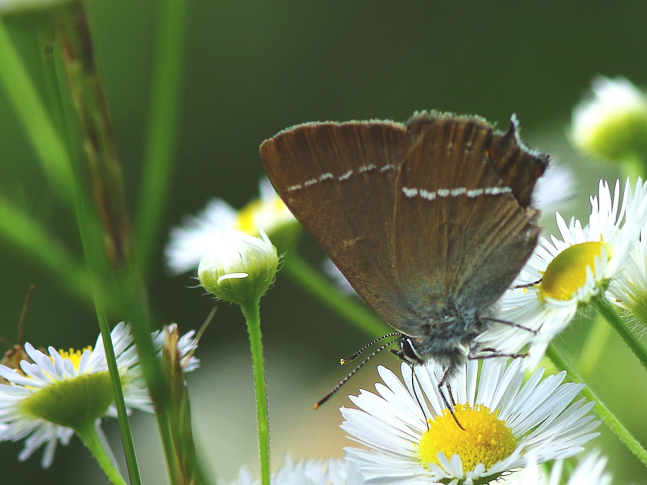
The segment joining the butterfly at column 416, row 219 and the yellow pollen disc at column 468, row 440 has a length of 0.8 in.
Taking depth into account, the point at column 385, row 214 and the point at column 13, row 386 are 1.3 in apart.
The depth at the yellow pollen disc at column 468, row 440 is 3.3 in.
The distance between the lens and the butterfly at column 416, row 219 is 3.8 in.
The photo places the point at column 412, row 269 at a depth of 3.9 in.
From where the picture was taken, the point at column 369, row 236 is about 3.9 in away.
